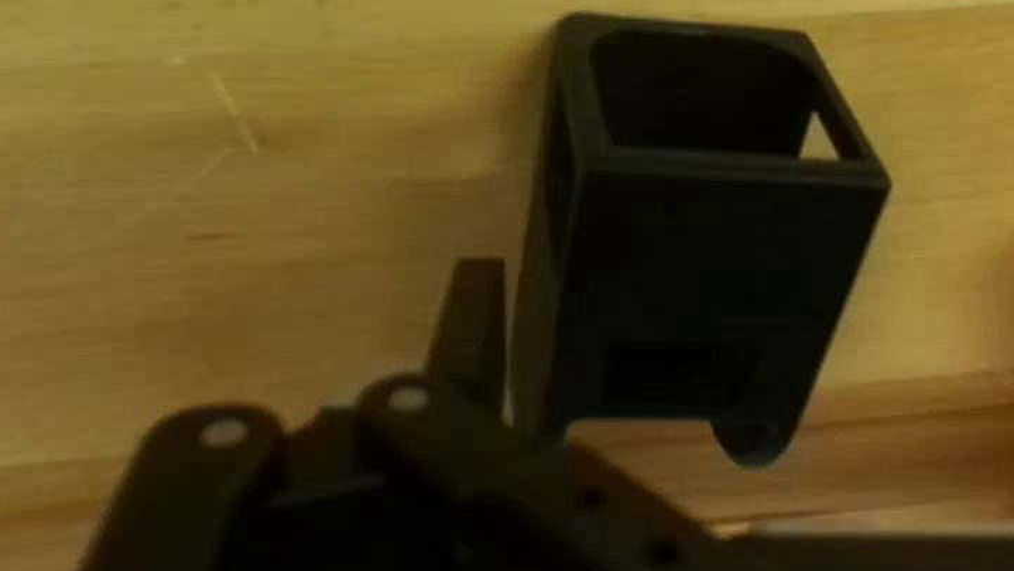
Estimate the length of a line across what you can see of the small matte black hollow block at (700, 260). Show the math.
True size: about 6.6 cm
Edge pixels: (678, 417), (733, 27)
Apparent size = sqrt((733 - 678)^2 + (417 - 27)^2) = 394 px
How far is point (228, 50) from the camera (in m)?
0.172
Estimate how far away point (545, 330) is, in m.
0.165
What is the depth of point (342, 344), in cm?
21.4
